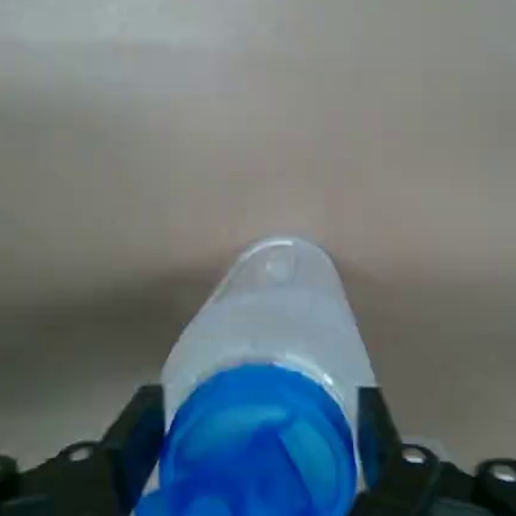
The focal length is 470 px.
In the camera on the hand, the blue cap at (257, 462) is how much up or down from the gripper center line? Tell me briefly.
The blue cap at (257, 462) is 0.6 cm down.
